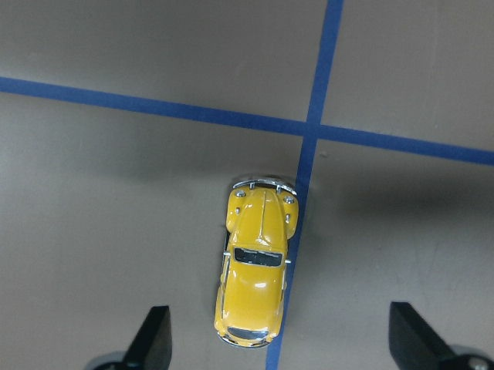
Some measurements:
> How much length does the yellow beetle car have?
a) 19.1 centimetres b) 12.0 centimetres c) 30.6 centimetres d) 49.0 centimetres
b
> For a 9 centimetres opening, is the yellow beetle car narrow enough?
a) No b) Yes
b
> Give the depth of the yellow beetle car relative to the camera.
a) 23.0 centimetres b) 67.5 centimetres c) 39.4 centimetres
a
